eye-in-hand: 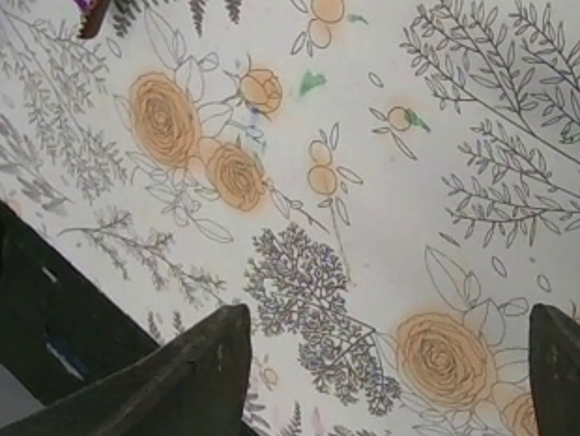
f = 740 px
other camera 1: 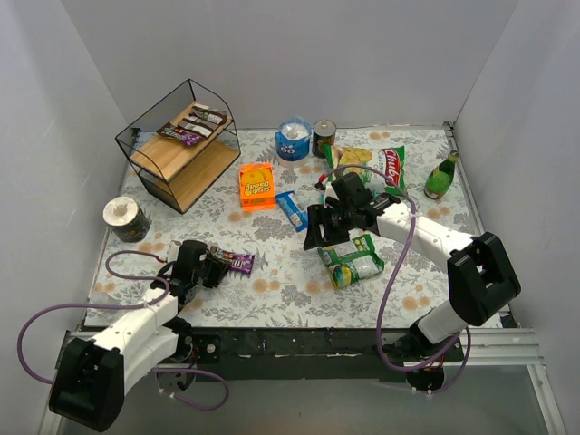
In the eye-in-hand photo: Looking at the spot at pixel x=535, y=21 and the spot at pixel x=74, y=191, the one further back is the spot at pixel x=74, y=191.
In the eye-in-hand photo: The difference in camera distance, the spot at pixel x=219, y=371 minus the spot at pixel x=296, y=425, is -198 millimetres.
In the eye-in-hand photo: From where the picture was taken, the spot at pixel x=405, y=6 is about 220 millimetres away.
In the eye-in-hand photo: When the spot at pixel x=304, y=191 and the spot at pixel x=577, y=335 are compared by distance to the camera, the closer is the spot at pixel x=577, y=335.
